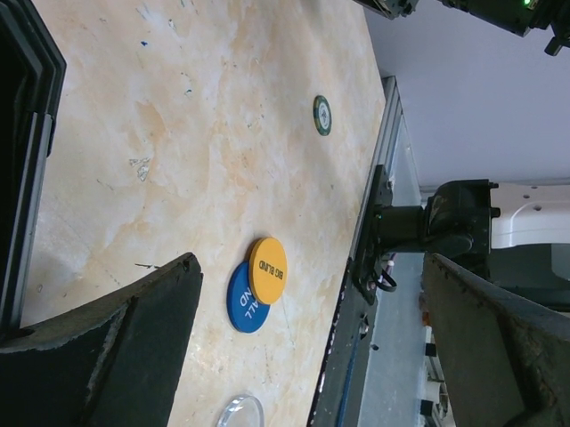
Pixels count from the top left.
Would pixel (531, 389) be more than 6 cm from the camera in this shot?
Answer: yes
is the camera less than 30 cm away from pixel (54, 36)
Answer: yes
what depth is pixel (395, 142) at
A rough figure will do.
Answer: 65 cm
What depth does the camera see pixel (402, 320) at? A rough figure will do.
Answer: 64 cm
